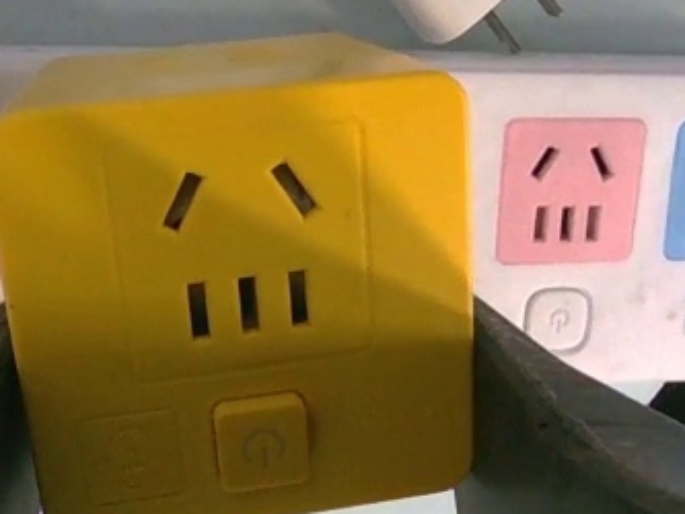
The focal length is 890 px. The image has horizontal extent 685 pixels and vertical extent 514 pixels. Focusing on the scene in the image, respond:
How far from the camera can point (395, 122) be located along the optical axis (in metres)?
0.108

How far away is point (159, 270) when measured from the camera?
0.107 metres

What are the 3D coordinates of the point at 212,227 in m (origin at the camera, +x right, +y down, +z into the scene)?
(-0.016, -0.004, 0.107)

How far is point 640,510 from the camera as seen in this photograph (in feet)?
0.243

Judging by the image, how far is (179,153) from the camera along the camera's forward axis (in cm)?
10.3

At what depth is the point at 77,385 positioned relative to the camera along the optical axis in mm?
109

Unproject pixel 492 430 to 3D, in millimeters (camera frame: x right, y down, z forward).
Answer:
(19, 22, 118)

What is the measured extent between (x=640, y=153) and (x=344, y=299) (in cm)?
11.8

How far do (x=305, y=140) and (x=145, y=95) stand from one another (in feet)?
0.065

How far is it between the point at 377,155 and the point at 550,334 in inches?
4.69

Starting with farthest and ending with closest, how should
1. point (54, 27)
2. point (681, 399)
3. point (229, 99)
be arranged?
point (681, 399)
point (54, 27)
point (229, 99)

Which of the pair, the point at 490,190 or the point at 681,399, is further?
the point at 681,399

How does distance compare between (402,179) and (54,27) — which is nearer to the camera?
(402,179)

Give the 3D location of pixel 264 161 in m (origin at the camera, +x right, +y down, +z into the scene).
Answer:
(-0.010, -0.012, 0.106)

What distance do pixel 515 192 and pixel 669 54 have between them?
0.222 feet

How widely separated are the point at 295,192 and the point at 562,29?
14.2 centimetres

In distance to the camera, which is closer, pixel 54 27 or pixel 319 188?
pixel 319 188

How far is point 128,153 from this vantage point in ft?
0.333

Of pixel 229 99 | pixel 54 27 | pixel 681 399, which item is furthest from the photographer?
pixel 681 399

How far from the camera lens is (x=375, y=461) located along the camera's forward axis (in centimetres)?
12.1

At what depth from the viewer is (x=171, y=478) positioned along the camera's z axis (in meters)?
0.115

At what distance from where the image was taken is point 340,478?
0.121 m

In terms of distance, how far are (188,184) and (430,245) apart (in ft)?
0.104
